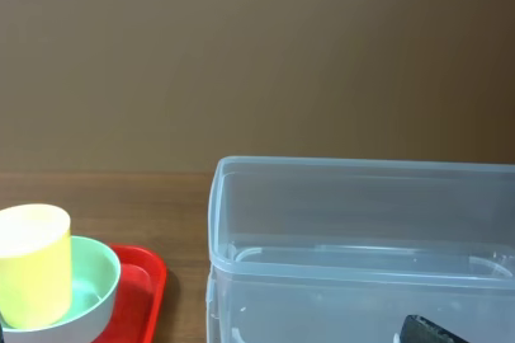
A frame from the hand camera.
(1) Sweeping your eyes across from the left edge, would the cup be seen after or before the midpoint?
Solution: before
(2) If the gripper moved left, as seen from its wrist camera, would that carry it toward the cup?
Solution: yes
